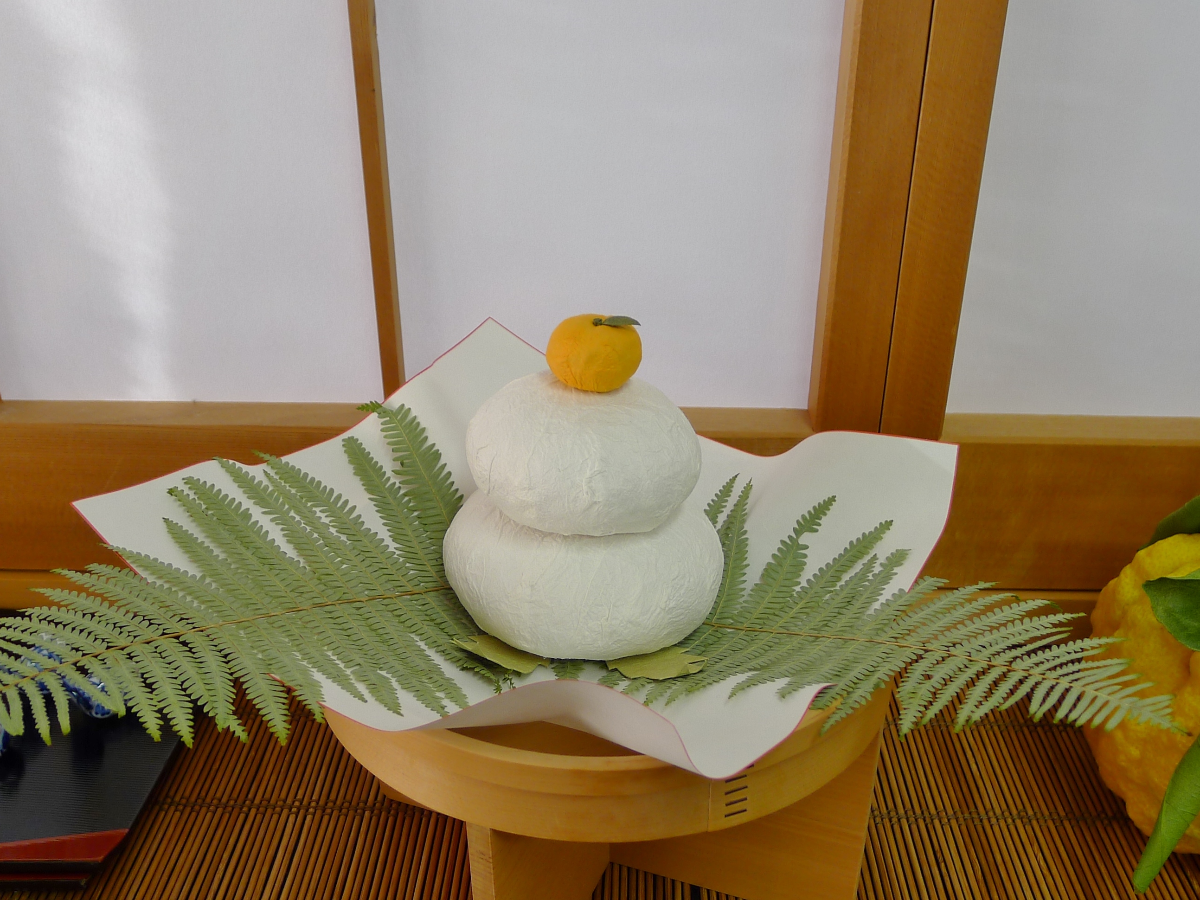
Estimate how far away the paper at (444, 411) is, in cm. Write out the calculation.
Opposite edges: (75, 502), (814, 697)
Physical size: about 28.0 cm
Size in pixels = sqrt((814 - 75)^2 + (697 - 502)^2) = 764 px
Focal length: about 1170 px
Depth = focal length * physical size / size in pixels = 1170 * 28.0 / 764 = 42.9 cm
